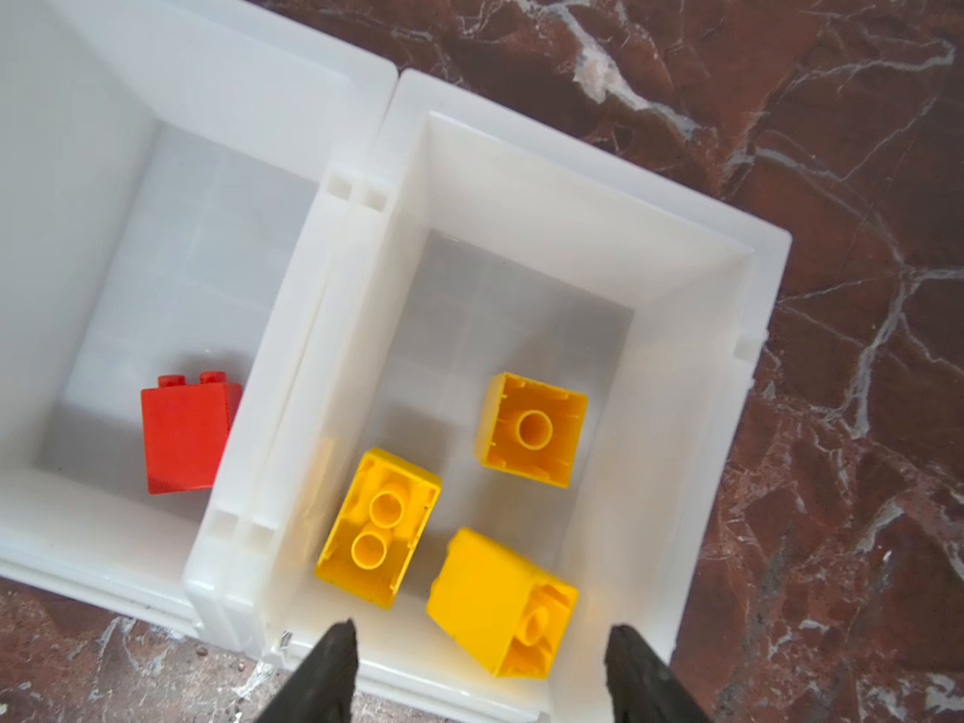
Taking the red lego at 190,413 as the starting point, is the yellow lego at 498,603 up or down in the frame? Answer: Down.
From this view, does the yellow lego at 498,603 appear wider than 8cm? Answer: No.
which direction does the red lego at 190,413 need to be dragged to reach the yellow lego at 498,603, right or left? Answer: Right.
